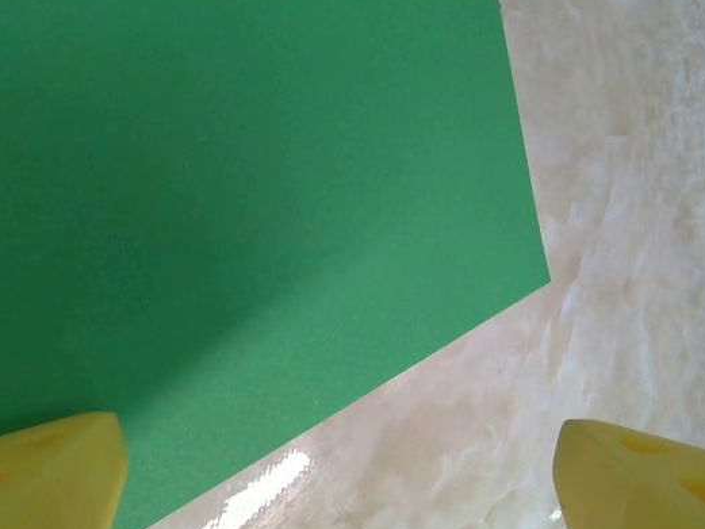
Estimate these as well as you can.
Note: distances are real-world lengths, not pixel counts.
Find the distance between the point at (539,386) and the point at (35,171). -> 17.2 cm.
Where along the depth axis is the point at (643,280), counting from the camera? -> 25.6 cm.
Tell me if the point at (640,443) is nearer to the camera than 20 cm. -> Yes.
